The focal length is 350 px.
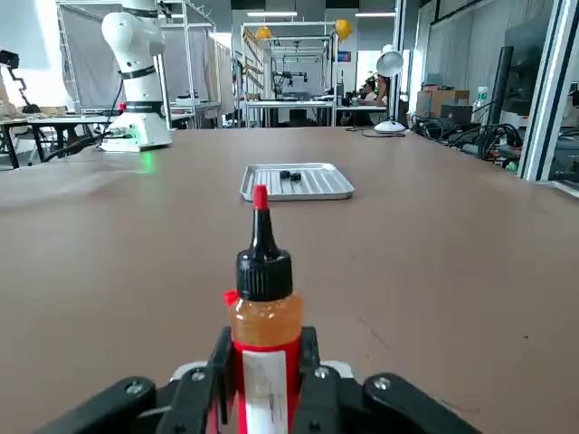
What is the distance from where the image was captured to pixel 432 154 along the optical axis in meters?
1.01

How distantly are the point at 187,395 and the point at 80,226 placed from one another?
0.47m

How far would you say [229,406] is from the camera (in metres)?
0.12

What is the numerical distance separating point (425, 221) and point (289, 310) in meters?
0.42

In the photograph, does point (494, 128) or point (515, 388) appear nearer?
point (515, 388)

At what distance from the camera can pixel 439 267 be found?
0.37m

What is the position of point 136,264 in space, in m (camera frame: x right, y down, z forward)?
(-0.167, 0.050, 0.378)

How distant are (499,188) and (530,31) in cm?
87.1

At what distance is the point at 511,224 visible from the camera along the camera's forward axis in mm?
481

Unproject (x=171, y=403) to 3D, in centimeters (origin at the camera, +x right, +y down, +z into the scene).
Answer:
(-3.3, 5.1, 9.5)

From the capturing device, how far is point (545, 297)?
31.3cm

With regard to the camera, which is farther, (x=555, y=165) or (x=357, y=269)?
(x=555, y=165)

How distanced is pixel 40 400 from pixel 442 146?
1184 mm

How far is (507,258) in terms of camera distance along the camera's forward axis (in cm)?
38.4

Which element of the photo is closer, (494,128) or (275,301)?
(275,301)

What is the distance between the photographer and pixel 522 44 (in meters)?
1.21

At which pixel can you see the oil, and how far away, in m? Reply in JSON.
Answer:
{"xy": [266, 329], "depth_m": 0.124}

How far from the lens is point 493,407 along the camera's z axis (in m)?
0.20
